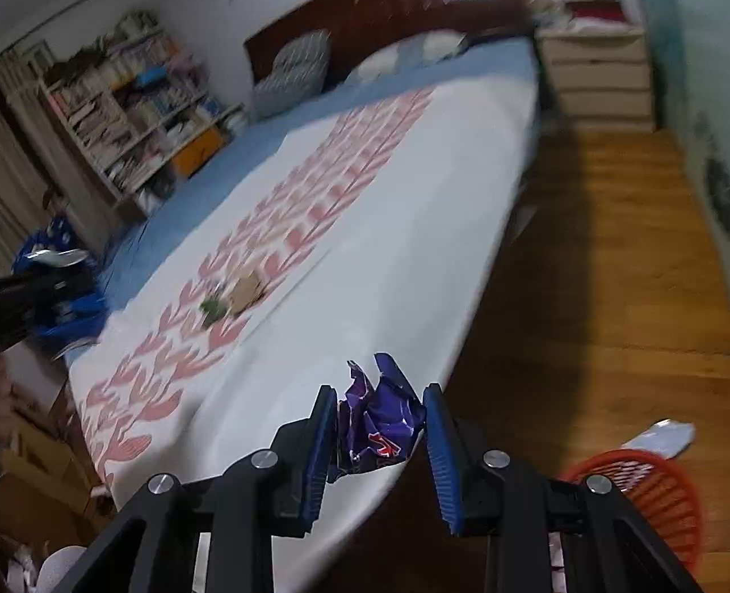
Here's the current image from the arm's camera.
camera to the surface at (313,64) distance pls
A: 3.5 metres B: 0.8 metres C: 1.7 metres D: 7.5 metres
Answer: C
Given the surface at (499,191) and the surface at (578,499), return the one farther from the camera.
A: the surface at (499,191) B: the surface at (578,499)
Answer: A
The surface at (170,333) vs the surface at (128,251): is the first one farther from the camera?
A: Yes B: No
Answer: B
